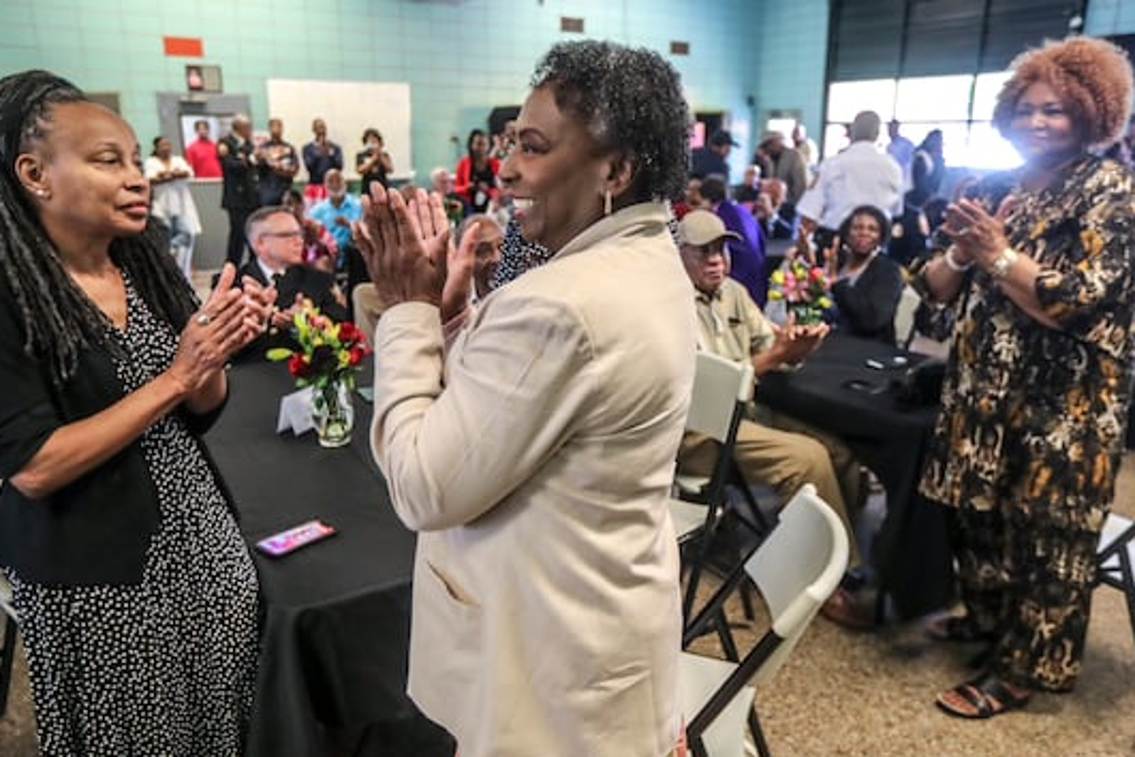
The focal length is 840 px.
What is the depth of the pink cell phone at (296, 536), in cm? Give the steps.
Edge pixels: (259, 552), (330, 525)
True size across the line of sight ≈ 14.4 cm
Size in the image = sqrt((330 - 259)^2 + (552 - 525)^2) = 76 px
Depth = focal length * true size / size in the image = 840 * 14.4 / 76 = 159.2 cm
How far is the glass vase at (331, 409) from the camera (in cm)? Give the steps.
Edge pixels: (331, 379), (338, 447)
True size across the line of sight ≈ 16.9 cm
Size in the image = sqrt((338 - 331)^2 + (447 - 379)^2) = 68 px
Depth = focal length * true size / size in the image = 840 * 16.9 / 68 = 208.8 cm
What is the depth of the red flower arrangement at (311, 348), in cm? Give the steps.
Edge pixels: (288, 325), (358, 366)
True size across the line of sight ≈ 19.5 cm
Size in the image = sqrt((358 - 288)^2 + (366 - 325)^2) = 81 px
Depth = focal length * true size / size in the image = 840 * 19.5 / 81 = 202.2 cm
